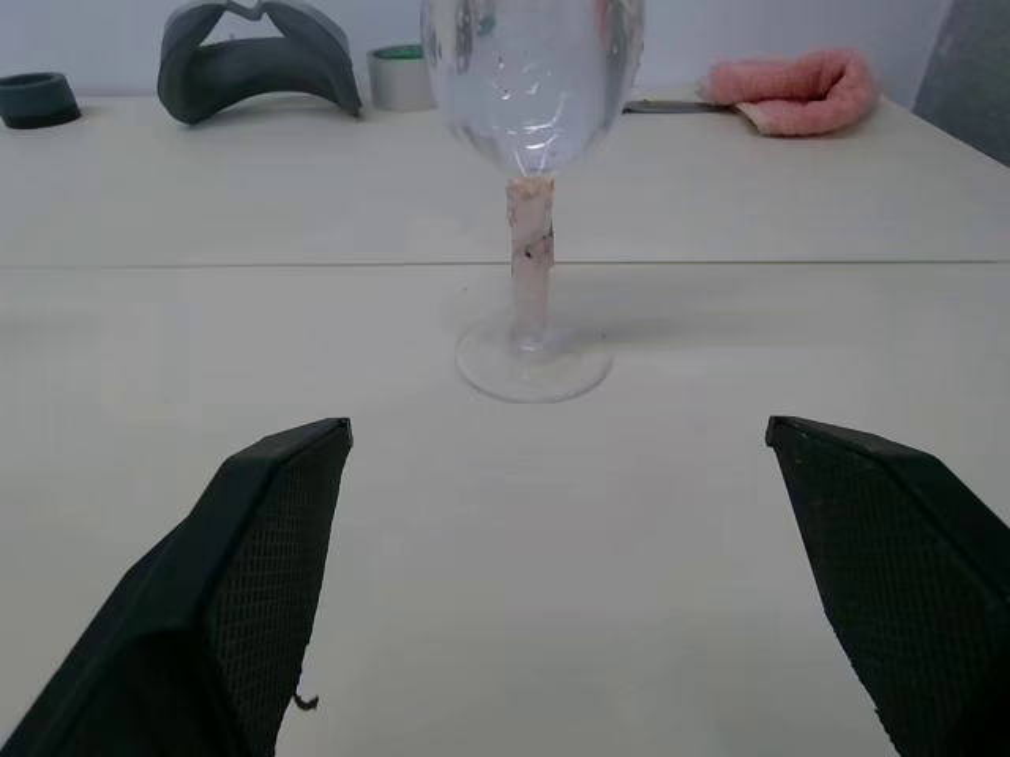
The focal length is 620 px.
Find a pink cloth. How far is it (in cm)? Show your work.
Position in the image: (818, 93)
Opposite edges: (723, 104), (874, 86)
Span in the image = sqrt((874 - 723)^2 + (104 - 86)^2) = 152 px
True span: about 12.4 cm
Distance from the camera = focal length * true span / span in the image = 620 * 12.4 / 152 = 50.6 cm
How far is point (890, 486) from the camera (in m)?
0.071
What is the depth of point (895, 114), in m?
0.551
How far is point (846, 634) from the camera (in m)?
0.081
